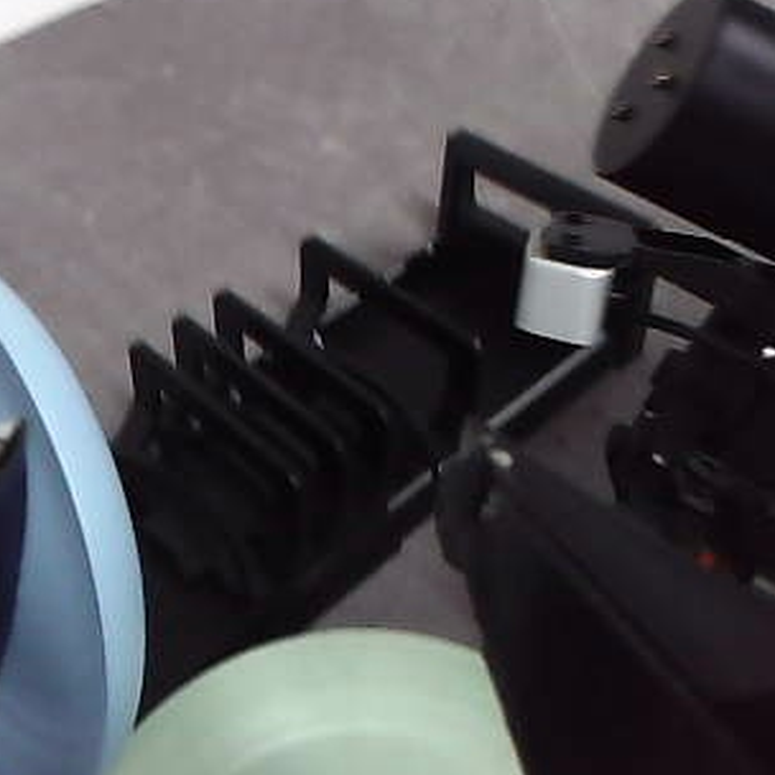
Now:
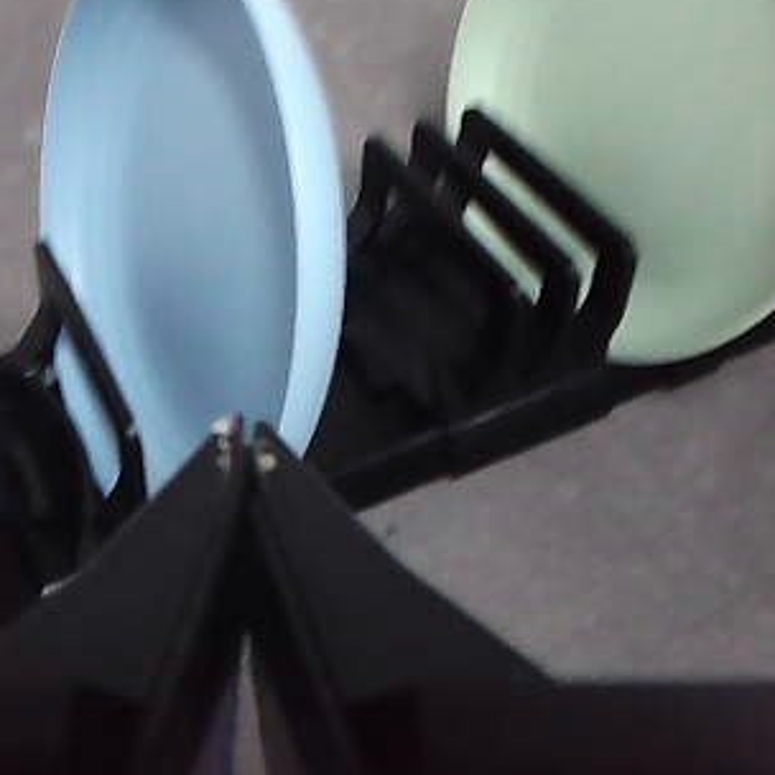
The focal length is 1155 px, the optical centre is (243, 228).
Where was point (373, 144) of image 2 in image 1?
[138, 350]
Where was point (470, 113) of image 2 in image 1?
[220, 298]
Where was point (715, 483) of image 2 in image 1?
hidden
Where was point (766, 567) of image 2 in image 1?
hidden
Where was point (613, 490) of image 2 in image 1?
[416, 629]
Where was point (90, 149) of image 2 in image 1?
out of view
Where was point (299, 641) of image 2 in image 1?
on the gripper
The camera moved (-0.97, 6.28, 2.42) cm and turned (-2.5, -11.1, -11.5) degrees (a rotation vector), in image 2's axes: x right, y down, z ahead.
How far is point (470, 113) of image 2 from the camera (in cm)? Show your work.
Match in image 1: (220, 298)
Lens distortion: small
With the camera's turn undone = (220, 298) rotated by (2.5, 11.1, 11.5) degrees = (435, 265)
Shift in y = 265 - 113 = 152 px
Pixels from centre = 265 - 228 = 37 px
Depth = (focal length · move down - pixels from centre · move ahead) / shift = (1155 · 6.28 - 37 · 2.42) / 152 = (7253.4 - 89.54) / 152 = 7163.86 / 152 = 47.1 cm
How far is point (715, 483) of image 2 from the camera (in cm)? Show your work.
Match in image 1: hidden, so can't triangulate
Depth ≈ 42.0 cm
